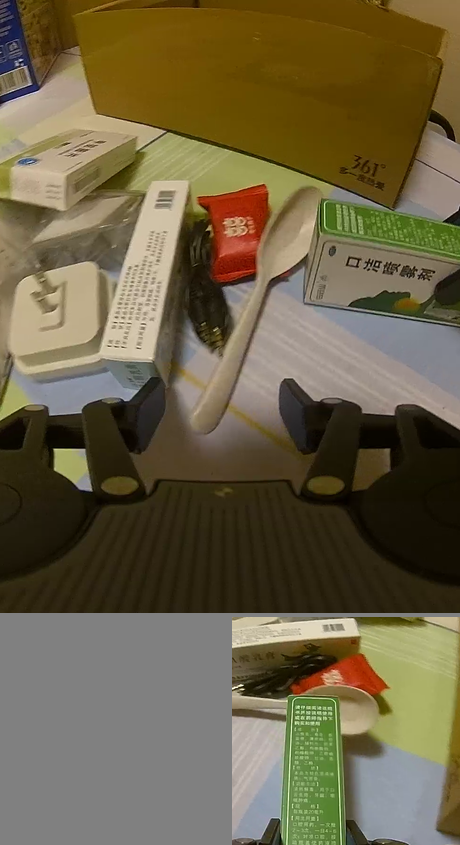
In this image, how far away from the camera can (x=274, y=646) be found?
0.24 metres

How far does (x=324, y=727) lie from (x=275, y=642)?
0.374ft

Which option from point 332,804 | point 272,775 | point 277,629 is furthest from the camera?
point 277,629

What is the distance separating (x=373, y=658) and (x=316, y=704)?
14.2cm

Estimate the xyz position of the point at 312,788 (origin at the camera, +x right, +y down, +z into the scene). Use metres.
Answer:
(-0.014, 0.025, 0.135)

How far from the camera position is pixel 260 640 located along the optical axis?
0.772 feet

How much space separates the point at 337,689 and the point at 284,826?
0.368 ft

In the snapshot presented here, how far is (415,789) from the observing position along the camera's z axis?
0.22 m

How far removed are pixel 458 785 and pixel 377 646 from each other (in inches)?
6.55

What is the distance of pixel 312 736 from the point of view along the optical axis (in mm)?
151

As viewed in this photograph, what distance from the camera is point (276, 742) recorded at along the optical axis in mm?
228

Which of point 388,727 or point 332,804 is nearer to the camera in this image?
point 332,804

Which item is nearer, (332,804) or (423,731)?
(332,804)

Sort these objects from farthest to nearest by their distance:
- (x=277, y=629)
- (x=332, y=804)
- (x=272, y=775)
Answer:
(x=277, y=629) → (x=272, y=775) → (x=332, y=804)

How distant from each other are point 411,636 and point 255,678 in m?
0.16

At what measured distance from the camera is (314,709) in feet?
0.52

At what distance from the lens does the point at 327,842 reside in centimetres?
12.3

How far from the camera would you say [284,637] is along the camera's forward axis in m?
0.24

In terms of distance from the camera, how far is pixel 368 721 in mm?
214

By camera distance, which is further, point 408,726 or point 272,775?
point 408,726

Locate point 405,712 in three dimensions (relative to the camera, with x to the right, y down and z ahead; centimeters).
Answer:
(4.8, -1.5, 25.5)

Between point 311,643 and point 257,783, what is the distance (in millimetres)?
116

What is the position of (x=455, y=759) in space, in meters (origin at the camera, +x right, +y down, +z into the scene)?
(0.074, 0.018, 0.203)
